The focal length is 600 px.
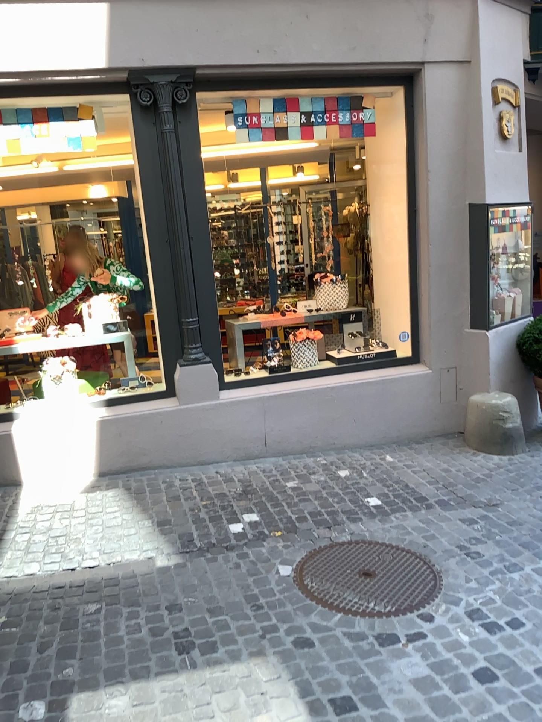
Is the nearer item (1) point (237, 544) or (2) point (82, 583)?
(2) point (82, 583)

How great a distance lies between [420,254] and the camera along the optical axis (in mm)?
4773

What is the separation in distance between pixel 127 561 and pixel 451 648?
1.70 meters

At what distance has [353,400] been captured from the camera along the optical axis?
4773 millimetres

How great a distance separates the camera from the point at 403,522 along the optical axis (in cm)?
361

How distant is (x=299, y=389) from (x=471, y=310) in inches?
60.2

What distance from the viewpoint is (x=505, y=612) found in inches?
104

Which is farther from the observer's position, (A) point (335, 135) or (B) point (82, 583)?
(A) point (335, 135)

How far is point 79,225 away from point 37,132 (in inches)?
32.3

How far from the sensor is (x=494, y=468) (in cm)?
432

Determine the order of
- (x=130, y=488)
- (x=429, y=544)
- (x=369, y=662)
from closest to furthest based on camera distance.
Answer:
(x=369, y=662) < (x=429, y=544) < (x=130, y=488)

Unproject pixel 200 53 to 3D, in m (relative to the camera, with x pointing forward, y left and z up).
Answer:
(3.99, 0.47, 2.02)

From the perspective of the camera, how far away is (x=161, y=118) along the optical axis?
4148mm

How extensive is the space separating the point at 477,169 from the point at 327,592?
3.38m

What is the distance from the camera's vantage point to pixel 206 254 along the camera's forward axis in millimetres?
4465

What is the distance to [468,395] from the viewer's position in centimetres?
495

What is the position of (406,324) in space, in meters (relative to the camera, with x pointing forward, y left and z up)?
(4.98, -1.11, 0.28)

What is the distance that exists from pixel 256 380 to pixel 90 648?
2552 millimetres

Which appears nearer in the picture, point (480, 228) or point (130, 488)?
point (130, 488)

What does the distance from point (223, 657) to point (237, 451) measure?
2.28 m

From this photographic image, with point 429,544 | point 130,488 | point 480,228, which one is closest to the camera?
point 429,544

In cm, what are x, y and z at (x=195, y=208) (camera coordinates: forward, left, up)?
(434, 56, 108)

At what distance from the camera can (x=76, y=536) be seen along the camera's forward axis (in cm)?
353
